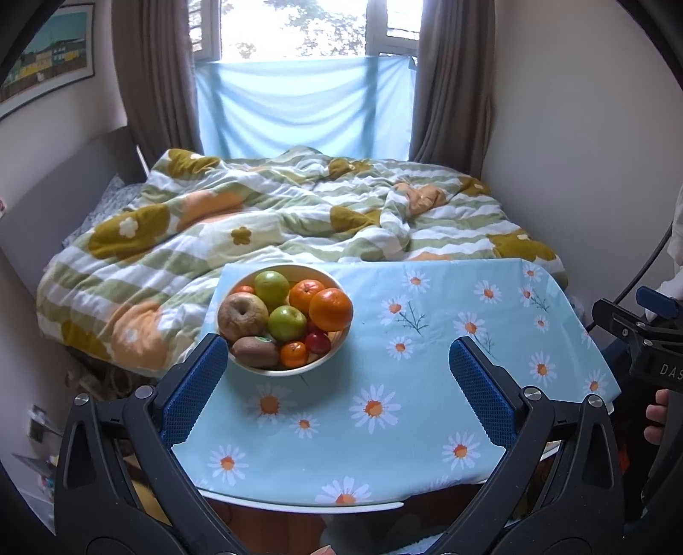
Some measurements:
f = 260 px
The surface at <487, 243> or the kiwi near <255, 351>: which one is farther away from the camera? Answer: the surface at <487, 243>
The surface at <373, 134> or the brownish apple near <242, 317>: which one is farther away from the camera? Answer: the surface at <373, 134>
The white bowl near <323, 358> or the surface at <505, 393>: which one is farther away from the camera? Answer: the white bowl near <323, 358>
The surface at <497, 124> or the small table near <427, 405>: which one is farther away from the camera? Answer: the surface at <497, 124>
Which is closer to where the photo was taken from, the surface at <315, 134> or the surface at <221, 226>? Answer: the surface at <221, 226>
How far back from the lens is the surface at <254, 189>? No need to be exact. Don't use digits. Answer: thirty-seven inches
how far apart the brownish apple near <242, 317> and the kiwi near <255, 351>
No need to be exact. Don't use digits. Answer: two inches
